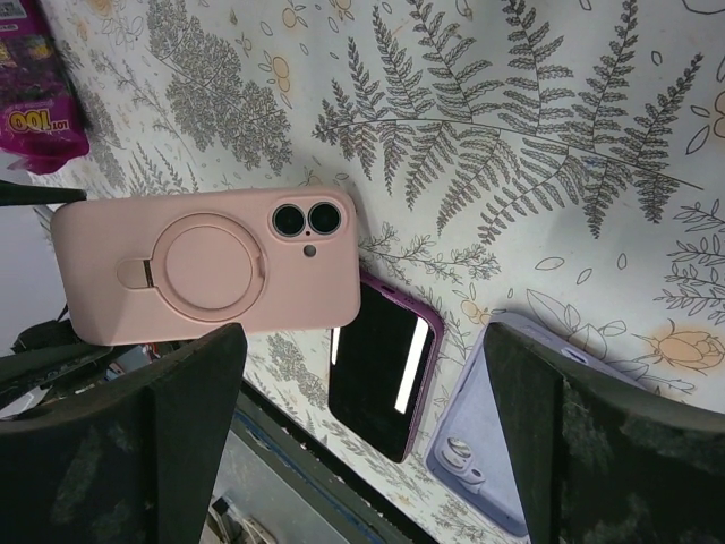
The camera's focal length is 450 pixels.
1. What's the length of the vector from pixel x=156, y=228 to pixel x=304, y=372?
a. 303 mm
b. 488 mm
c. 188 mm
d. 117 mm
c. 188 mm
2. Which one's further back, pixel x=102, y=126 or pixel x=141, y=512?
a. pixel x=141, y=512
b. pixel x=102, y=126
b. pixel x=102, y=126
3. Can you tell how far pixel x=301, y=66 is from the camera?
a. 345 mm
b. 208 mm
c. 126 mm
b. 208 mm
